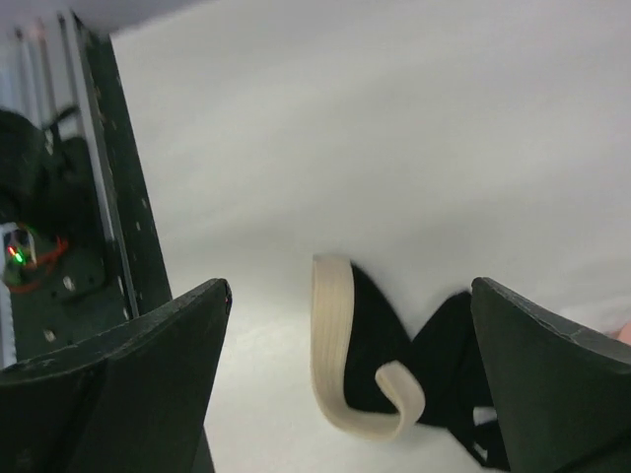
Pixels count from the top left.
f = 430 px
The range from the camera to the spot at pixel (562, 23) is 0.483 metres.
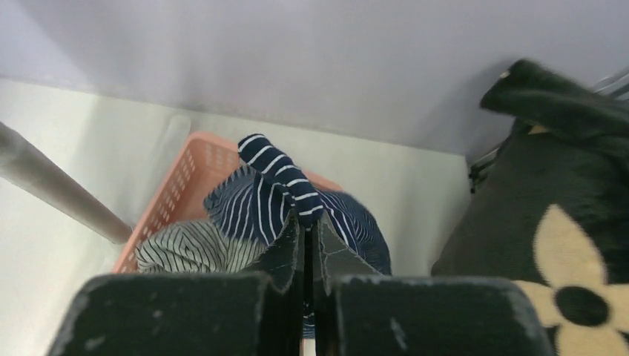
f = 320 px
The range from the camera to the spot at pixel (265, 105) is 0.481 metres.
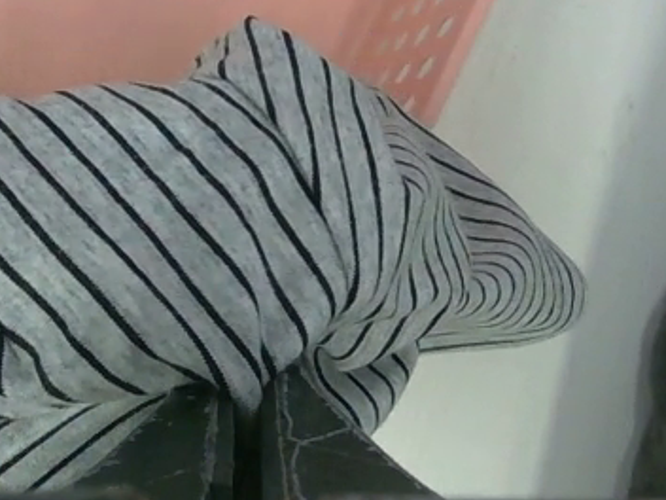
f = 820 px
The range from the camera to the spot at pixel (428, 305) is 0.140 metres.
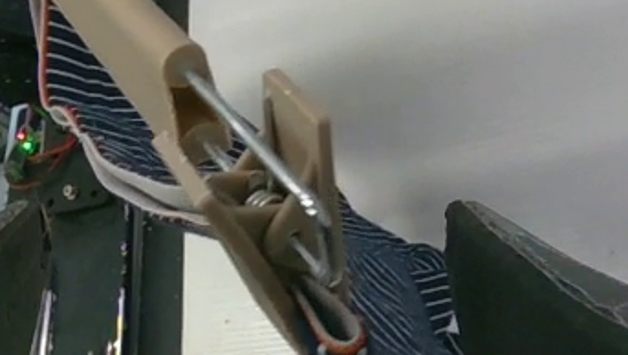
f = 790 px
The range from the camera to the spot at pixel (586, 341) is 0.090 metres.
